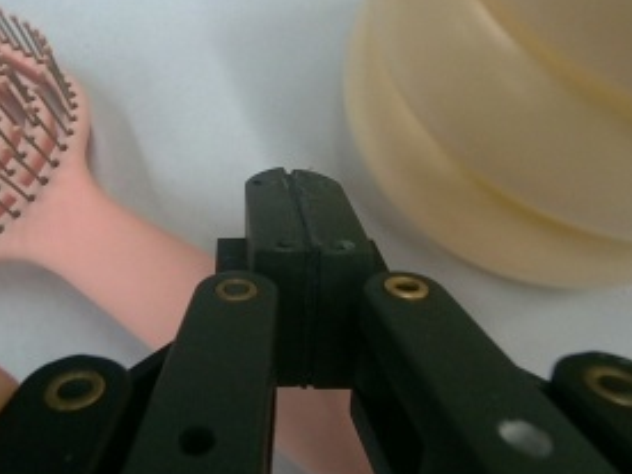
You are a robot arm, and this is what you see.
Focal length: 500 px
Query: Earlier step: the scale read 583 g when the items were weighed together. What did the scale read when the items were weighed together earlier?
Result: The scale read 583 g.
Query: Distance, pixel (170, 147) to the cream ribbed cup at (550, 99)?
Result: ~9.5cm
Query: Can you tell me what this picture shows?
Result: A black gripper is held over a pale surface, with a hairbrush on the left and beneath it and a rounded cream-coloured object at the upper right.
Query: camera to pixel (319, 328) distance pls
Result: ~8.3cm
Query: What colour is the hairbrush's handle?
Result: The hairbrush's handle is pink.
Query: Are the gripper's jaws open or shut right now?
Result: The gripper's jaws are shut.
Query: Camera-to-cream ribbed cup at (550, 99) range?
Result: ~7.5cm
